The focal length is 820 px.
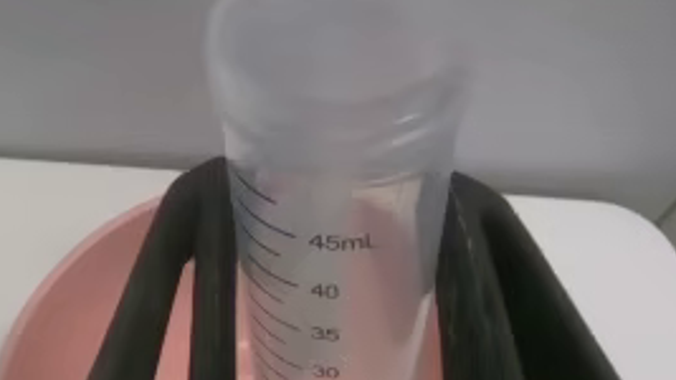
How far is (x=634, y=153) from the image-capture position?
340mm

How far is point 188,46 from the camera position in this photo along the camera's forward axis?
0.273m

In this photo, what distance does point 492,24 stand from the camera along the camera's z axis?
10.87 inches

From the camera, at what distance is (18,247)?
29.0cm

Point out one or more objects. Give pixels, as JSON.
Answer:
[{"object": "tube", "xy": [332, 249]}]

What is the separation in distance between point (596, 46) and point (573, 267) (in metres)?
0.092

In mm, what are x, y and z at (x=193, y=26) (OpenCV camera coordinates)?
(-47, -53, 266)

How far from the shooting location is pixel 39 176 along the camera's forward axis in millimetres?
308

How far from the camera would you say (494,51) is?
286 mm

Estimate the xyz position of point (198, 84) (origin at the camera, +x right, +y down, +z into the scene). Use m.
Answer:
(-0.050, -0.037, 0.289)

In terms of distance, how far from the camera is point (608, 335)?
320 mm

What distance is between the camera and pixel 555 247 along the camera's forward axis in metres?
0.339

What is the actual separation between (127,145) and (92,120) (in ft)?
0.060
